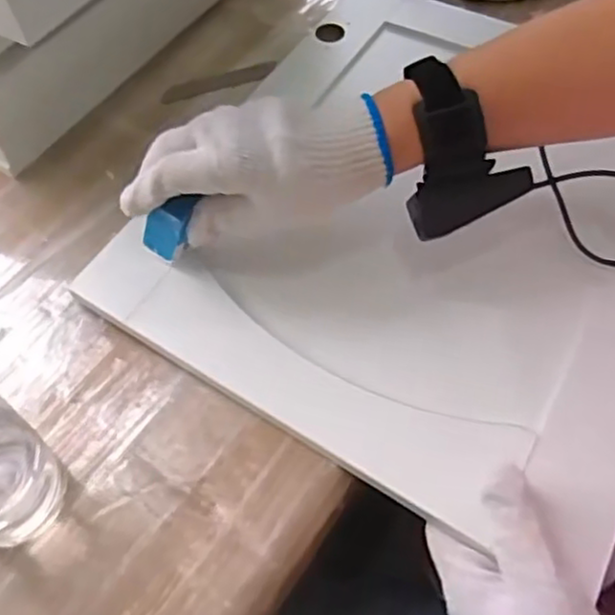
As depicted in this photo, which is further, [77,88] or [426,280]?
[77,88]

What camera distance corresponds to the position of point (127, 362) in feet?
1.430

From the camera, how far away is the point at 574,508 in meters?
0.371

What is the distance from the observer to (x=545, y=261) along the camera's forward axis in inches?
17.92

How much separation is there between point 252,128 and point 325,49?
227mm

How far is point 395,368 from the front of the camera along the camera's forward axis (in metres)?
0.415

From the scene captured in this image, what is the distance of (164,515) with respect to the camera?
38.8 centimetres

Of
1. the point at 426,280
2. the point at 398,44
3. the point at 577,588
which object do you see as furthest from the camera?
the point at 398,44

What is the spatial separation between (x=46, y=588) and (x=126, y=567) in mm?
41

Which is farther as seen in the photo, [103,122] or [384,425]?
[103,122]

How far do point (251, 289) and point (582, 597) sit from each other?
238 mm

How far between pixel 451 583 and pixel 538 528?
52 mm

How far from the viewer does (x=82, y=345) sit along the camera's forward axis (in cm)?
44.1

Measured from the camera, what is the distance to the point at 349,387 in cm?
40.8

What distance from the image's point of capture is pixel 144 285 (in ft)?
1.456

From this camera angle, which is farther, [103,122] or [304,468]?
[103,122]

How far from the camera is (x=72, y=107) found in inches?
20.68

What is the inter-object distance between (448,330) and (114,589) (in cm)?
23.2

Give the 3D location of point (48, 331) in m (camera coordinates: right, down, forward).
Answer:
(-0.168, 0.013, 0.445)

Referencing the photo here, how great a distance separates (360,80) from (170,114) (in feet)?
0.524

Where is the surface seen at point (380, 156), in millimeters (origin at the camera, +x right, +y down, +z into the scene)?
(41, -87, 382)

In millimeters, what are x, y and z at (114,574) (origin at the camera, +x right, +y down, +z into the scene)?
(-100, 133, 374)

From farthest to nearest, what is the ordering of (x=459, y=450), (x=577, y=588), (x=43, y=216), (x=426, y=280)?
(x=43, y=216)
(x=426, y=280)
(x=459, y=450)
(x=577, y=588)
